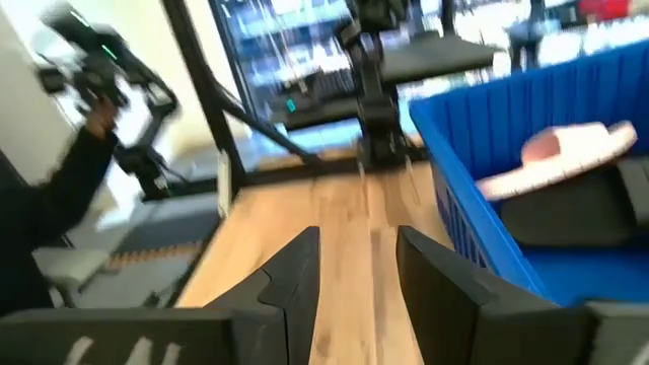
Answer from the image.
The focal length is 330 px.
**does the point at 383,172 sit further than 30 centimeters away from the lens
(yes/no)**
Yes.

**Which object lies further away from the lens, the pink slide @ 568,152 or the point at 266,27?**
Comparing how far the pink slide @ 568,152 and the point at 266,27 are from the camera, the farther is the point at 266,27.

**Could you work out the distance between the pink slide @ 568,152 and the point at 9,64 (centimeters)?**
The actual distance between the pink slide @ 568,152 and the point at 9,64 is close to 293.8 centimeters.

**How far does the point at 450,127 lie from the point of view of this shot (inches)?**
The point at 450,127 has a depth from the camera of 22.1 inches.

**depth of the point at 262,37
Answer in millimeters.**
Along the camera's viewing axis, the point at 262,37 is 3341 millimeters out.

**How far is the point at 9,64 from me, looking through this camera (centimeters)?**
From the viewpoint of this photo, the point at 9,64 is 206.7 centimeters away.

